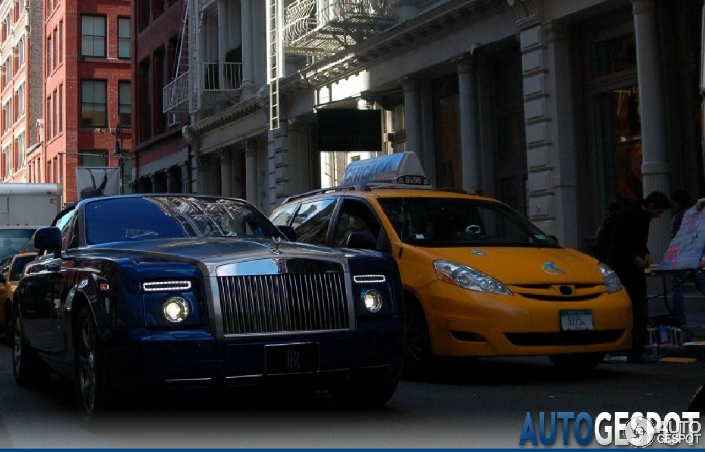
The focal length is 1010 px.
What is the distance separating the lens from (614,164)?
57.4ft

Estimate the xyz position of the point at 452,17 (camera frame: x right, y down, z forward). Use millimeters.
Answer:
(1975, -4114, 19938)

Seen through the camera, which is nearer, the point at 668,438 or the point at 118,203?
the point at 668,438

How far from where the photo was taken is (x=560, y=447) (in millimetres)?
5711

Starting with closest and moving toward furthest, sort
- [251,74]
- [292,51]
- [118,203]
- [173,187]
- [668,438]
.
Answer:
[668,438] < [118,203] < [292,51] < [251,74] < [173,187]

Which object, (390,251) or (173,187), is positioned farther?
(173,187)

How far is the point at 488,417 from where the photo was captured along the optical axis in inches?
275

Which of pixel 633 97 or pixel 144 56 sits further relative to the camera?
pixel 144 56

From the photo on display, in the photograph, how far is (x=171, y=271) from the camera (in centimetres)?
631

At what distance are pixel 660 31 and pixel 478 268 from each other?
8793 millimetres

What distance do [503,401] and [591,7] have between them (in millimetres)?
10508

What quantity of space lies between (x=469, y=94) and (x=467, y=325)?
12.3 meters

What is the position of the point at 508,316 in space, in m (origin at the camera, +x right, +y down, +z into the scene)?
(1.31, 0.76, 8.44)

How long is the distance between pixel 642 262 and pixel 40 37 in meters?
65.2

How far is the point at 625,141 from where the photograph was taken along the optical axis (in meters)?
17.1

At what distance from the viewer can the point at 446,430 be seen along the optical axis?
6480 mm

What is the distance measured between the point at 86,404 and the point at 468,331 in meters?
3.29

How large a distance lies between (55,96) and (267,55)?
38.5 meters

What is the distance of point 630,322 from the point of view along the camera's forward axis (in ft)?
30.0

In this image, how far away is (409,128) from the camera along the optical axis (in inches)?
888

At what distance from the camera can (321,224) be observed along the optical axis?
35.0 feet

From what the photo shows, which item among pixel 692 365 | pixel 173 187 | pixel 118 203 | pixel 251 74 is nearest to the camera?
pixel 118 203

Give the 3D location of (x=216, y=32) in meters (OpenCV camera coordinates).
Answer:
(-4.71, -6.73, 35.03)
